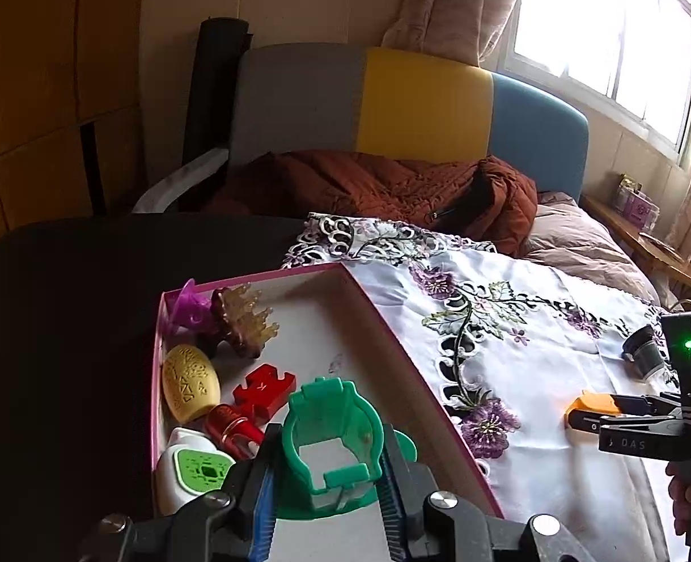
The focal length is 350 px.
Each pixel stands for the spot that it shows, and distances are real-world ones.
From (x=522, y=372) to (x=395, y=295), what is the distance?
157mm

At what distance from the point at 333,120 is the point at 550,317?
78.3 cm

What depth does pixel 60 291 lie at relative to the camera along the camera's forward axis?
13.35 inches

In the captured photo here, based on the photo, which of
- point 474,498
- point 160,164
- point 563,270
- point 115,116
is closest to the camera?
point 474,498

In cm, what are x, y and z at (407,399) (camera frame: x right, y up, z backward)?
(4.9, -9.0, -25.4)

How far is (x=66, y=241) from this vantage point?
450 millimetres

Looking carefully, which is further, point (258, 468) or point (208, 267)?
point (208, 267)

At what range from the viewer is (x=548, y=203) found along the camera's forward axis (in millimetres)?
884

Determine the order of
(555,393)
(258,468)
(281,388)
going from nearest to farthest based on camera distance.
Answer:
(258,468) < (281,388) < (555,393)

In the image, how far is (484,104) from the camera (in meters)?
0.885

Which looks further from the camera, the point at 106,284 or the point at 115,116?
the point at 115,116

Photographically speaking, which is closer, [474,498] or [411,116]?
[474,498]

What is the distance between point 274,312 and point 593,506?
34.2 cm

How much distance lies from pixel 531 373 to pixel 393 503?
0.299 m

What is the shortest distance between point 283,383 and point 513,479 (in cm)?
19.0

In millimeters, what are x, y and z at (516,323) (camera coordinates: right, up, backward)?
(202, -43, -374)

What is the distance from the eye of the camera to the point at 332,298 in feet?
1.169

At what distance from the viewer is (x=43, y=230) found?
48.8cm

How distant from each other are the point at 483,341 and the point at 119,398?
1.131 feet

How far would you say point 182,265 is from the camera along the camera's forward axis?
1.312 feet

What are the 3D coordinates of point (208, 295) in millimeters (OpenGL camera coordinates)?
(-131, -11, -318)

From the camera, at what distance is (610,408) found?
24.9 cm

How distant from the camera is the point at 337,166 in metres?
0.806
